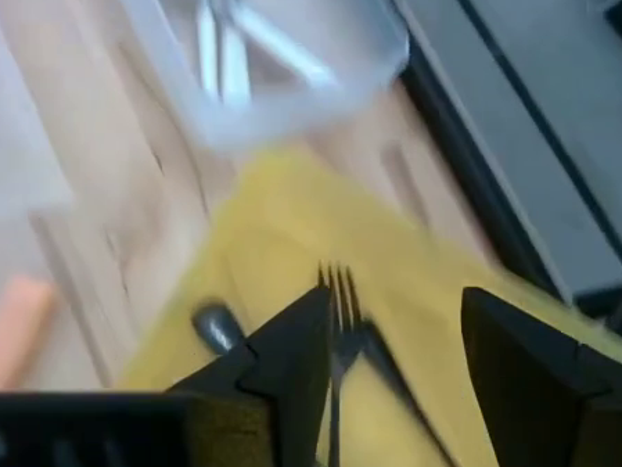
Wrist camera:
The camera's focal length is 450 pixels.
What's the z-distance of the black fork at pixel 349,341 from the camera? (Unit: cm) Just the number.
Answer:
25
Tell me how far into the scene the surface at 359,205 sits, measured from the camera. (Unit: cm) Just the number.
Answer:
23
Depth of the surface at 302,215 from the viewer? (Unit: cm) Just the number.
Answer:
26
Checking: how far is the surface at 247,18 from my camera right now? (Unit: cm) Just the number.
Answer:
28
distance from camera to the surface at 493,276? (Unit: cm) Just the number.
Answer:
22
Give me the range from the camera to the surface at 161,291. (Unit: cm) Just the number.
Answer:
23
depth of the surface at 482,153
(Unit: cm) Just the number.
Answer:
31
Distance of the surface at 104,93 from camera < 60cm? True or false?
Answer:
true
